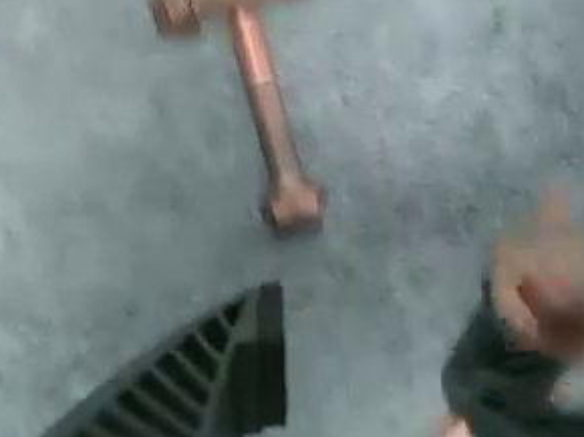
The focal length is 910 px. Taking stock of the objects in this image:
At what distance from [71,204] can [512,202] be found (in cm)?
14.1

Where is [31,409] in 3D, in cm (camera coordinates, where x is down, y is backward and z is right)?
(5.0, -24.6, -6.8)

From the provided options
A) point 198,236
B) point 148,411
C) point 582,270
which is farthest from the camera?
point 198,236

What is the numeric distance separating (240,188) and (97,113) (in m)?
0.049

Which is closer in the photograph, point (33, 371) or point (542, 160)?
point (33, 371)

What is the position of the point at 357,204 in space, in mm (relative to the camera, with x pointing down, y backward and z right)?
(-4, -287, 21)

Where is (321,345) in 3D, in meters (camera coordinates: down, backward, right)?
(0.037, -0.268, 0.009)

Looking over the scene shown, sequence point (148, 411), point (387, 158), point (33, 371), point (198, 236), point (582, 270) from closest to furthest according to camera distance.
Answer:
point (148, 411), point (582, 270), point (33, 371), point (198, 236), point (387, 158)

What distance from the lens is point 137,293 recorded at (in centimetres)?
26.3

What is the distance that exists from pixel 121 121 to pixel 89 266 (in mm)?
47

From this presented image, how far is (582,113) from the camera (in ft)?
1.046

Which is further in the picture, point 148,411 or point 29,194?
point 29,194

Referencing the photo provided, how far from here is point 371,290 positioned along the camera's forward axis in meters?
0.278

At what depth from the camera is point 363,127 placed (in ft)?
0.976

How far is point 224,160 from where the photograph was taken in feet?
0.927

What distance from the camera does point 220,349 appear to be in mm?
119

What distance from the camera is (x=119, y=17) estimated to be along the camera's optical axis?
29.3 cm

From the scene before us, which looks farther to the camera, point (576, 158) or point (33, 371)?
point (576, 158)

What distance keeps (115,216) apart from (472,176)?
116mm

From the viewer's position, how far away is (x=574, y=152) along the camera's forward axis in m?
0.312

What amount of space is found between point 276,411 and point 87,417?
0.090ft

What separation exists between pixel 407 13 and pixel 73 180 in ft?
0.429

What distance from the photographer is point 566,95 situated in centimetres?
32.0
